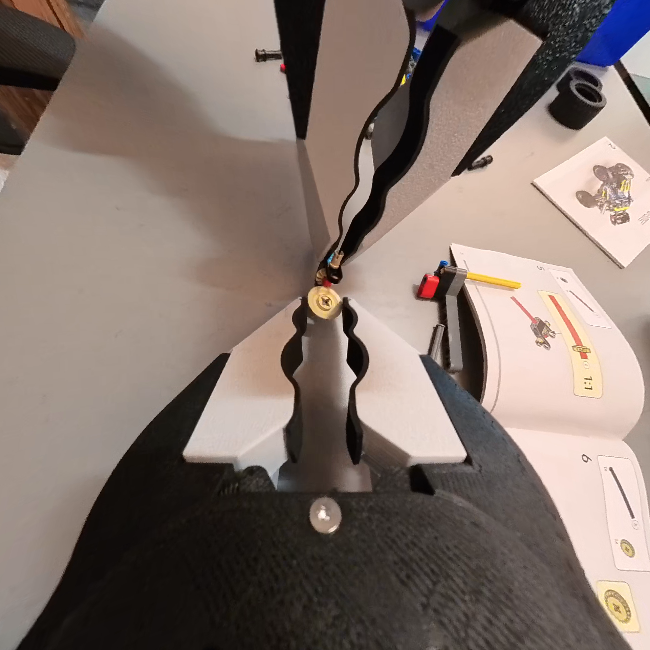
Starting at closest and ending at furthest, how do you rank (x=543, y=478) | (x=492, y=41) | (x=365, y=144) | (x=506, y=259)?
(x=492, y=41) → (x=543, y=478) → (x=506, y=259) → (x=365, y=144)

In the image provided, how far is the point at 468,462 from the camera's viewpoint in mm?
62

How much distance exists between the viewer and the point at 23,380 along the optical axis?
0.129 m

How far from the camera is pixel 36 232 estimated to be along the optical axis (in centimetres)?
15.5

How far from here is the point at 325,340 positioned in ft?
0.531

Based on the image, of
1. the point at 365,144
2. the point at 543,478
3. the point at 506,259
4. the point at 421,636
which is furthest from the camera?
the point at 365,144

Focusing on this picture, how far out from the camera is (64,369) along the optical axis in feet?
0.438

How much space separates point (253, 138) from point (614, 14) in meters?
0.436

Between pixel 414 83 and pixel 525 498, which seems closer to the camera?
pixel 525 498

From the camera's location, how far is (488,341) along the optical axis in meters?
0.156

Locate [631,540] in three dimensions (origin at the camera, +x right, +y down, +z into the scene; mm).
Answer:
(167, 117, 148)

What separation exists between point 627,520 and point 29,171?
0.403 m

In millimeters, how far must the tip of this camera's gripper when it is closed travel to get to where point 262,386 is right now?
81

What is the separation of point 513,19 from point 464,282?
4.98 inches

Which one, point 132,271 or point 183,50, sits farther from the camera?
point 183,50

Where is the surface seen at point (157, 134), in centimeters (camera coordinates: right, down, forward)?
(-11.9, -13.6, 19.4)

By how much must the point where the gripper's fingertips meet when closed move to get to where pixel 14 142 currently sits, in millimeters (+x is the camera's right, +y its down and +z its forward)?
(-752, -427, 507)

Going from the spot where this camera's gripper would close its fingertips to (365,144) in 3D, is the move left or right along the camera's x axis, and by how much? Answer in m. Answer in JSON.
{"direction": "right", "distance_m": 0.034}

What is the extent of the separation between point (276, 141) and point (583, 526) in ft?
1.029

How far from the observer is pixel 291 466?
0.446 ft

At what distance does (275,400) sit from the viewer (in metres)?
0.076

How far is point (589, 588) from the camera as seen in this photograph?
0.147ft

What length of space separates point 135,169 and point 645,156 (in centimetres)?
49.1

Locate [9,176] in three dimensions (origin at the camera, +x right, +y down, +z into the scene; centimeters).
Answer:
(-18.9, -8.9, 16.3)

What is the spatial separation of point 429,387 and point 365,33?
98mm

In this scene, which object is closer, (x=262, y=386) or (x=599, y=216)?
(x=262, y=386)

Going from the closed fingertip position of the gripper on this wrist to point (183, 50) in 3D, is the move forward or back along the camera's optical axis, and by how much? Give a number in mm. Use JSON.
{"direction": "forward", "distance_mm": 76}
